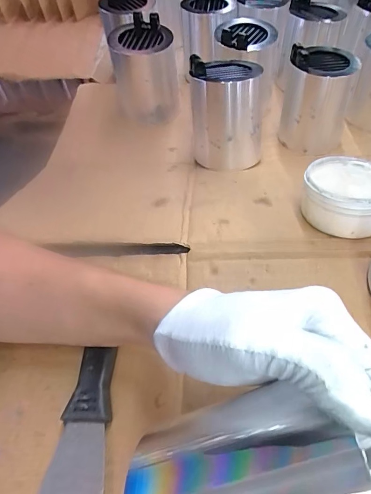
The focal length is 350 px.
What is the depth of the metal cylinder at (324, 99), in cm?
45.7
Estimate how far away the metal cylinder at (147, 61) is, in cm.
50.3
